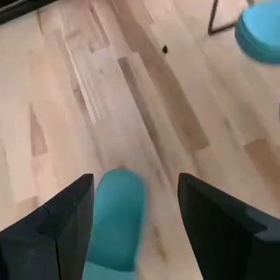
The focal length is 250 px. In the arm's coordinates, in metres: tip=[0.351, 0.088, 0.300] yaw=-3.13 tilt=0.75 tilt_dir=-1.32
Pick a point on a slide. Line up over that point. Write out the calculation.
Slide: pixel (118, 219)
Going straight down, the gripper lands at: (165, 220)
Offset right in the image ≈ -0.068 m
Offset up in the image ≈ 0.001 m
Image right, in the arm's axes = (cos(yaw), sin(yaw)) = (cos(-3.13), sin(-3.13)) = (-1.000, -0.012)
Image up, in the arm's axes = (-sin(yaw), cos(yaw)) = (0.012, -1.000)
Move = offset right × image right + offset up × image up = -0.068 × (-1.000, -0.012) + 0.001 × (0.012, -1.000) = (0.068, 0.000) m
Goal = tip + move = (0.351, 0.088) + (0.068, 0.000) = (0.419, 0.088) m
Distance to move = √(0.068² + 0.000²) = 0.068 m
Already lined up (within 0.02 m)? 0.068 ≥ 0.02, so no
